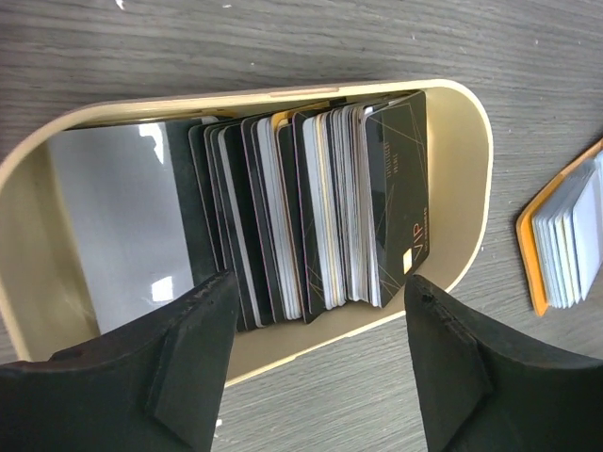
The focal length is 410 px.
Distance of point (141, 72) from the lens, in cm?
Estimated at 14.8 cm.
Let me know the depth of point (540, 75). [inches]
Estimated at 9.6 in.
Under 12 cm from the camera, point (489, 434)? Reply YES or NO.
YES.
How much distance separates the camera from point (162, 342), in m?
Estimated at 0.082 m.
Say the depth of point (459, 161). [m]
Roughly 0.191 m.
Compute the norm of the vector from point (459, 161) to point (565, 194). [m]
Close to 0.136 m.
